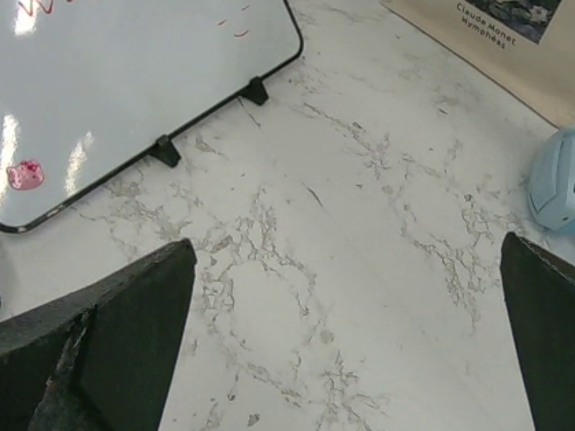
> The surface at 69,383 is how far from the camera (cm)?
Roughly 9.1 centimetres.
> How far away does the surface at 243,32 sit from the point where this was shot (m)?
0.633 metres from the camera.
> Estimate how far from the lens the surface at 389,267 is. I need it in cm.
It's about 53.0 centimetres away.
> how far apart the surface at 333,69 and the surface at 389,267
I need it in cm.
approx 32.1 centimetres
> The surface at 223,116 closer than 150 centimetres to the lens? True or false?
True
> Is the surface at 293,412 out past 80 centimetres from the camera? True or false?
False
